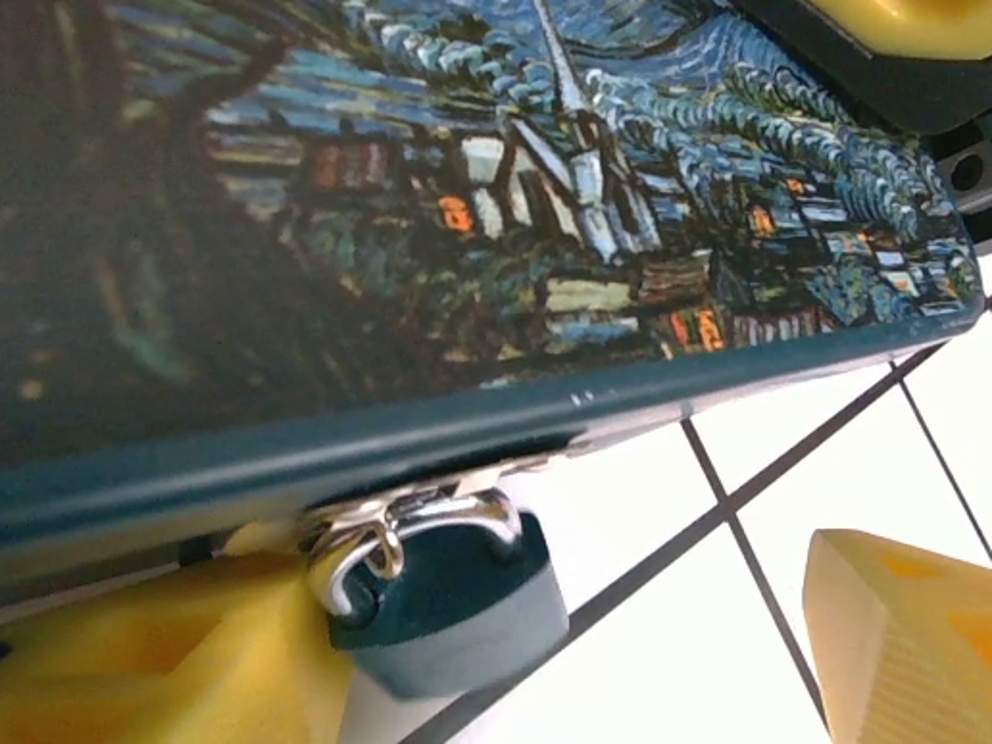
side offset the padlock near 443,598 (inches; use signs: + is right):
-0.6
